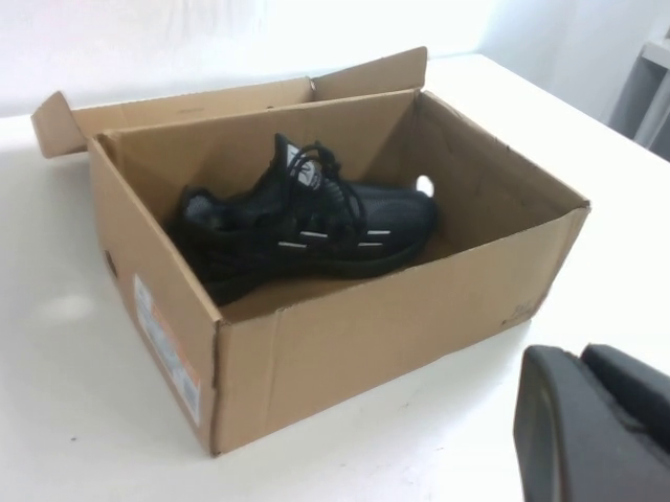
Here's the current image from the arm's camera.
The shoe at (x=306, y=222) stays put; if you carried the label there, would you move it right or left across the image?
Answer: right
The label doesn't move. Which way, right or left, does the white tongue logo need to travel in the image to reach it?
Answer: left
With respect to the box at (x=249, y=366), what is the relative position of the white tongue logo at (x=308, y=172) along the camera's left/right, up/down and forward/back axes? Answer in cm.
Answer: right 3.0, up 13.0, forward 11.2
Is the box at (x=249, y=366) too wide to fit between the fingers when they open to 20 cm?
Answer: yes
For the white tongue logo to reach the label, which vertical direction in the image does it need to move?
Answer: down
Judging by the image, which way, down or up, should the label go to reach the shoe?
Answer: up
